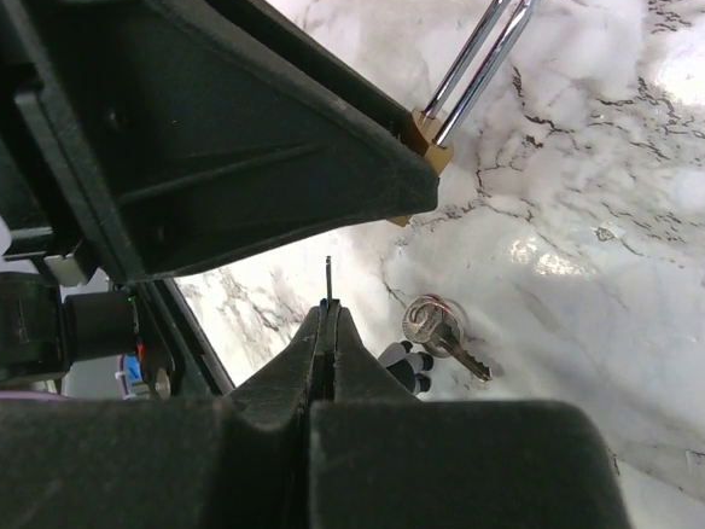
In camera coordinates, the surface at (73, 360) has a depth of 0.408 metres.
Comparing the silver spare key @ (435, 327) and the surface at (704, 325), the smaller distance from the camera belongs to the surface at (704, 325).
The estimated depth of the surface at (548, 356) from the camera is 0.153 metres.
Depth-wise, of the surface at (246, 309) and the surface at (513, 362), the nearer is the surface at (513, 362).
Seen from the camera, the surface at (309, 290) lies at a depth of 0.252 metres.
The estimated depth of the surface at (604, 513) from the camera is 0.030 metres.
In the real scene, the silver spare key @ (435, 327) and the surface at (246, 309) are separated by 0.158 metres, point to point.
